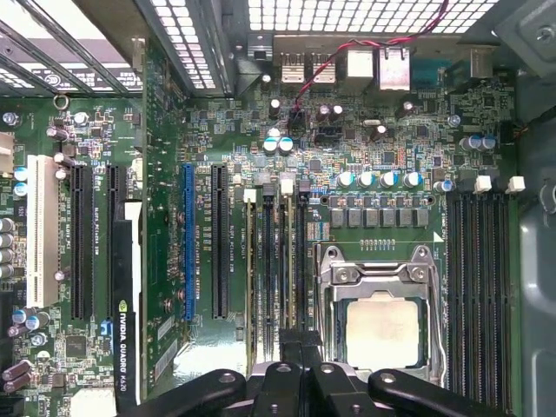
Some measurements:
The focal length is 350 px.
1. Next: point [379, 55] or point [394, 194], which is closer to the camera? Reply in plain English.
Between point [379, 55] and point [394, 194], the lens is nearest to point [379, 55].
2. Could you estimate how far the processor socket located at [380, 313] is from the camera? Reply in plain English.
Relative to the camera, the processor socket located at [380, 313] sits at a depth of 20.3cm.
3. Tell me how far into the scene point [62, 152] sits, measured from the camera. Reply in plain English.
The camera is separated from point [62, 152] by 20.3cm.
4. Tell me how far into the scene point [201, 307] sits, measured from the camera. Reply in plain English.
Judging by eye, point [201, 307] is 20.8cm from the camera.
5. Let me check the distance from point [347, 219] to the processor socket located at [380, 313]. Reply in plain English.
The Euclidean distance from point [347, 219] to the processor socket located at [380, 313] measures 5.9cm.
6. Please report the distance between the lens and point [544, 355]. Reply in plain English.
Looking through the camera, point [544, 355] is about 20.0cm away.
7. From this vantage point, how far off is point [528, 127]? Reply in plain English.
The depth of point [528, 127] is 20.2cm.
